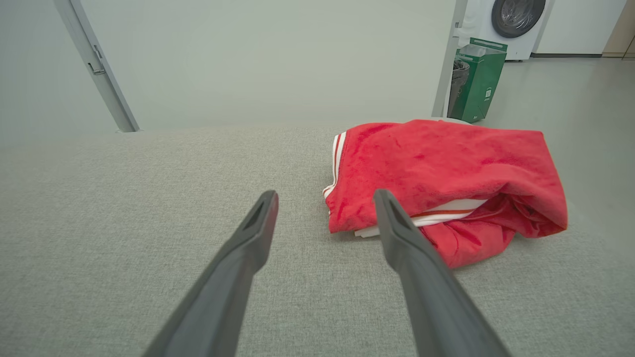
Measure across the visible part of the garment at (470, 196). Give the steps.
Physical size ~ 18.9 cm
Endpoints: (333, 182), (566, 207)
Size in the image = sqrt((566 - 333)**2 + (207 - 182)**2) = 234 px
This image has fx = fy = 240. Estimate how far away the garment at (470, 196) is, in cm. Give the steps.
Depth = focal length * physical size / size in the image = 240 * 18.9 / 234 = 19.4 cm
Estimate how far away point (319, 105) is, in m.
0.70
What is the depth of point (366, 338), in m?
0.16
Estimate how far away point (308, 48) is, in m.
0.62
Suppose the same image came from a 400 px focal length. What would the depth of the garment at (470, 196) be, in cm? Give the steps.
Depth = focal length * physical size / size in the image = 400 * 18.9 / 234 = 32.3 cm
